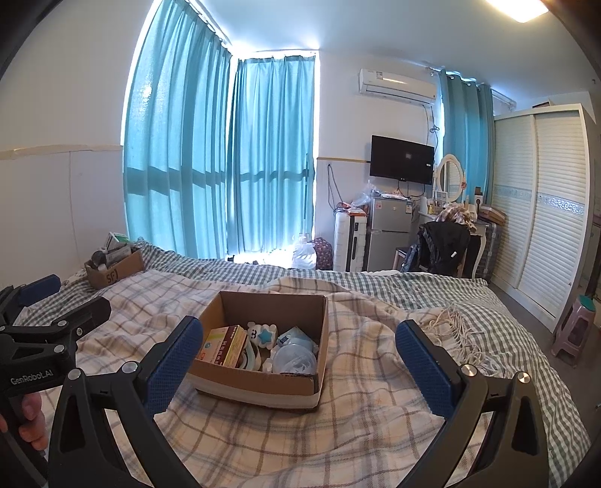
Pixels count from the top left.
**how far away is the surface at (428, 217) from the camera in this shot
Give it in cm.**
204.2

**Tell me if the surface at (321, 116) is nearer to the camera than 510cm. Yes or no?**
Yes

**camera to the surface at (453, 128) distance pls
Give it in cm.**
195.1

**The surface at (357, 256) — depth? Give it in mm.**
2119

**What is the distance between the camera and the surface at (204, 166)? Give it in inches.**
69.4

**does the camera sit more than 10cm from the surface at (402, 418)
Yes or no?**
Yes

